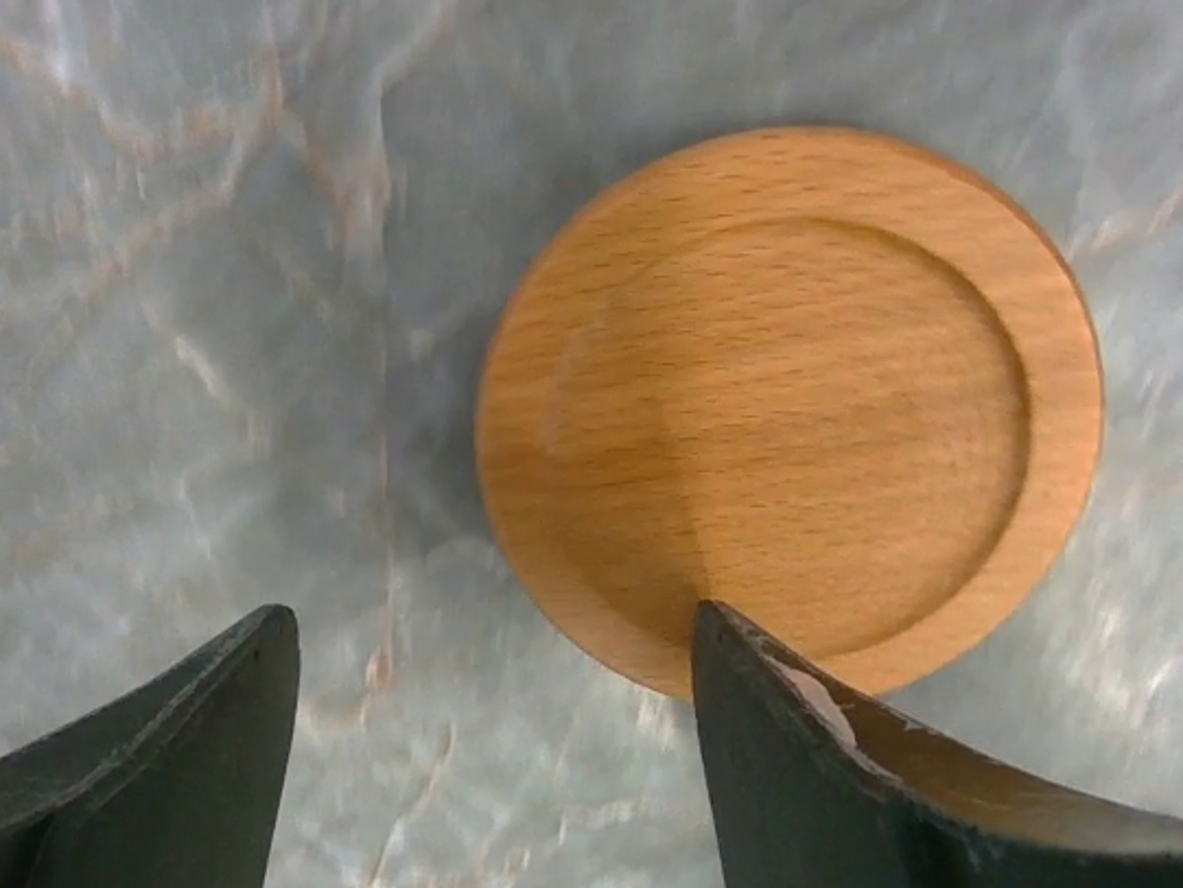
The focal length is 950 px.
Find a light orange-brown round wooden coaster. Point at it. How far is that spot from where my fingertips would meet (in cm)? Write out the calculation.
Where the fingertips would meet: at (490, 623), depth ≈ 14.9 cm
Light orange-brown round wooden coaster: at (786, 403), depth ≈ 13.5 cm
Ahead = object depth - fingertip depth = 13.5 - 14.9 = -1.4 cm
Right of the fingertips ≈ 4.2 cm
Down from the fingertips ≈ -3.3 cm
Straight-line distance = √(ahead² + right² + down²) = √((-1.4)² + 4.2² + (-3.3)²) = 5.5 cm
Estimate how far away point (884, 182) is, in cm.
12.0
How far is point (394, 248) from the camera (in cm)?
14.2
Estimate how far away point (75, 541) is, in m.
0.170
